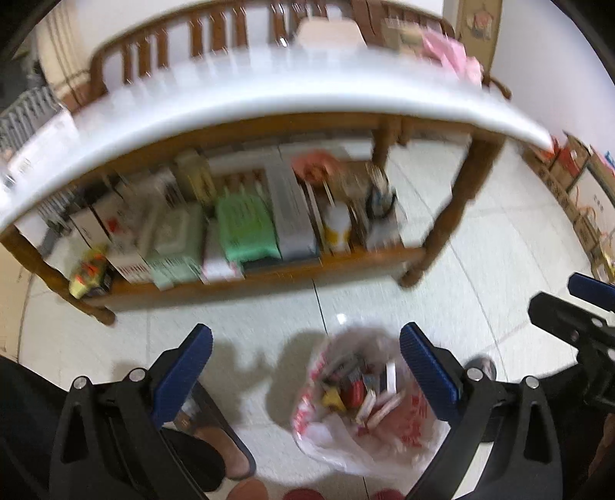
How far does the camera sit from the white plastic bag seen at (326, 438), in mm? Somewhere near 281 mm.
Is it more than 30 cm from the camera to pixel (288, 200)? Yes.
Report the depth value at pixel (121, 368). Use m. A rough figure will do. 0.47 m.
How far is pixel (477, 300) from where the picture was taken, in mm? That's 587 mm.
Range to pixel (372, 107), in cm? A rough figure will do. Somewhere near 14 cm.
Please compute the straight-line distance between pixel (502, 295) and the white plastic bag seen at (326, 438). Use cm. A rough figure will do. Just about 72 cm.
